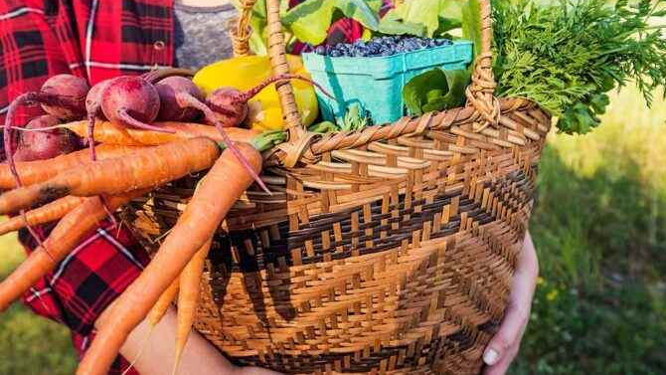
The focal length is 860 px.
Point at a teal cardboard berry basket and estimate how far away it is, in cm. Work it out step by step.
Position in the image: (378, 78)
Edges: (316, 93), (471, 56)
Span in pixels = sqrt((471 - 316)**2 + (93 - 56)**2) = 159 px
Actual span ~ 12.6 cm
Depth = focal length * actual span / span in pixels = 860 * 12.6 / 159 = 68.2 cm
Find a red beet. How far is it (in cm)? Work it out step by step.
Position in the image: (238, 100)
Edges: (205, 115), (307, 78)
Span in pixels = sqrt((307 - 205)**2 + (115 - 78)**2) = 109 px
Actual span ~ 8.2 cm
Depth = focal length * actual span / span in pixels = 860 * 8.2 / 109 = 64.7 cm
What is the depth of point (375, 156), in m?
0.600
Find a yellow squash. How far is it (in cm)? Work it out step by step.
Position in the image: (265, 97)
Edges: (202, 69), (317, 108)
Span in pixels = sqrt((317 - 202)**2 + (108 - 69)**2) = 121 px
Actual span ~ 10.0 cm
Depth = focal length * actual span / span in pixels = 860 * 10.0 / 121 = 71.1 cm
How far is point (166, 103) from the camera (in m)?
0.627
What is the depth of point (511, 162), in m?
0.675
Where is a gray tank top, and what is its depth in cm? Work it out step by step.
Position in the image: (203, 34)
Edges: (177, 66), (227, 4)
Span in pixels = sqrt((227 - 177)**2 + (66 - 4)**2) = 80 px
Actual span ~ 8.0 cm
Depth = focal length * actual span / span in pixels = 860 * 8.0 / 80 = 86.0 cm
